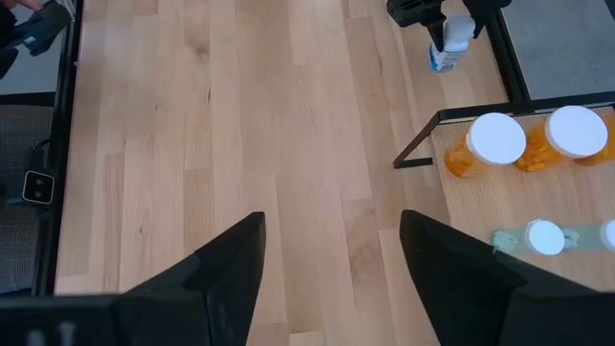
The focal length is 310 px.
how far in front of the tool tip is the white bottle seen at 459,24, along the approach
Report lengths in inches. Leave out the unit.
14.5

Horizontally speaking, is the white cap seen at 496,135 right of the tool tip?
yes

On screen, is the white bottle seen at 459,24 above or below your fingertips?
above

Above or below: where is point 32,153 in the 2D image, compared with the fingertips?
above

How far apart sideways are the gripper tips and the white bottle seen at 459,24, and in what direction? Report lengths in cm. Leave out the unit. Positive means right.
19.4

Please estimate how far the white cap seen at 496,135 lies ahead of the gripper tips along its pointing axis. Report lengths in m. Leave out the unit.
0.158

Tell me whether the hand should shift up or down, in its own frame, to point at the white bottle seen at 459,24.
up

